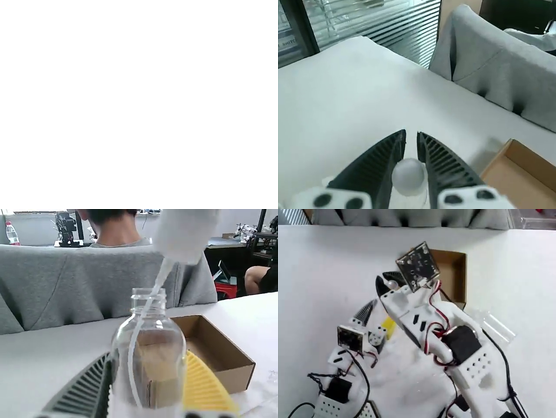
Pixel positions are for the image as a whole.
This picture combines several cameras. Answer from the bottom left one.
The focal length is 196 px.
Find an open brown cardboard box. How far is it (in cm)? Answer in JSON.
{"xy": [217, 348], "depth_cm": 34.9}
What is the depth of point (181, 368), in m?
0.105
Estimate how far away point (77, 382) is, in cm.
9.3
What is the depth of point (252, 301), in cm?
56.0
